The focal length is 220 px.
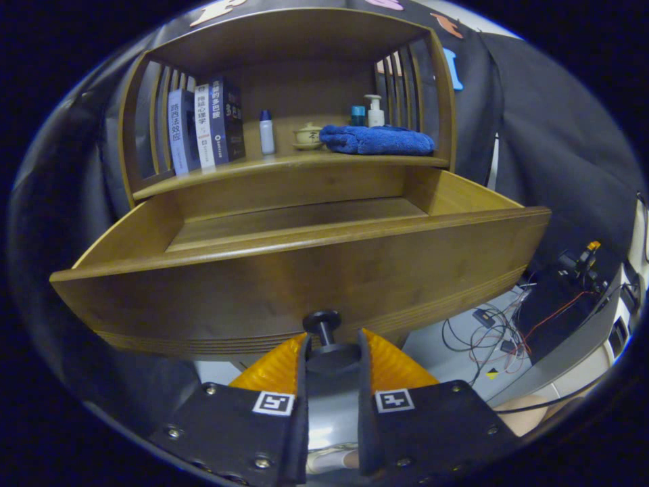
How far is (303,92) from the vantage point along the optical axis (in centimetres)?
49.1

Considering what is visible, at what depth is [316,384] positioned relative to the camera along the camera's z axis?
61.6 cm

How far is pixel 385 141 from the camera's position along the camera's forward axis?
1.001 ft

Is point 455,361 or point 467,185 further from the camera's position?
point 455,361

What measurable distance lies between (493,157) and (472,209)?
0.94 metres

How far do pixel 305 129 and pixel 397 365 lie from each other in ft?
1.75

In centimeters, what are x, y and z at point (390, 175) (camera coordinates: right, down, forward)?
(13.5, -16.4, 42.9)

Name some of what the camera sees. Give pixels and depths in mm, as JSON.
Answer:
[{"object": "countertop shelf", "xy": [277, 166], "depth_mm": 287}, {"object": "wooden drawer", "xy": [303, 283], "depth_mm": 129}, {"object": "folded blue towel", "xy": [378, 140], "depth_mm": 303}, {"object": "pump bottle", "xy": [375, 110], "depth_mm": 471}, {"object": "little lidded pot", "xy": [307, 135], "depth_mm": 463}, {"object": "small white bottle", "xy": [266, 132], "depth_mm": 461}]

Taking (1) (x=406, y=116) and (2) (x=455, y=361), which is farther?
(2) (x=455, y=361)

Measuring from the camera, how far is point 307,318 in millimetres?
143

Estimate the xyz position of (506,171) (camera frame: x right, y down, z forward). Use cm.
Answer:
(87.6, -42.1, 75.0)

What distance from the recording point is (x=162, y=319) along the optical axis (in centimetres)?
12.4

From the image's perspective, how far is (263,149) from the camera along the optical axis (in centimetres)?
48.5

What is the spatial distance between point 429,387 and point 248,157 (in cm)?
59.8

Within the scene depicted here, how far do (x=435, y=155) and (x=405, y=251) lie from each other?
1.053 feet

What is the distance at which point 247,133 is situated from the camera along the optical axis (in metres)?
0.53

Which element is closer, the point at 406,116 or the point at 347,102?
the point at 406,116

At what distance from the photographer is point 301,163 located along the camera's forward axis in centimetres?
29.0
